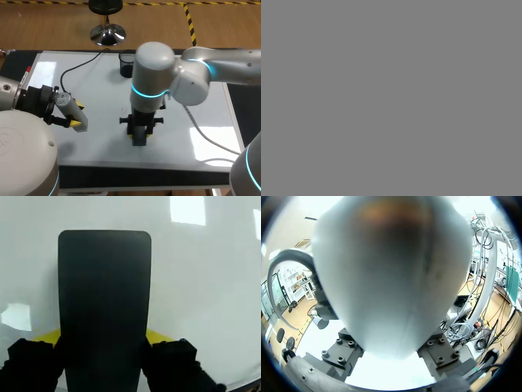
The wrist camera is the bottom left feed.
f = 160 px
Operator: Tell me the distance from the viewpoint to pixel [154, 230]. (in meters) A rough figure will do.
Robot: 0.13
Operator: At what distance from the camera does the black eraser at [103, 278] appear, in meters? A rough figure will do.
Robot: 0.08
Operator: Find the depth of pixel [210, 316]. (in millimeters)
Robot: 150
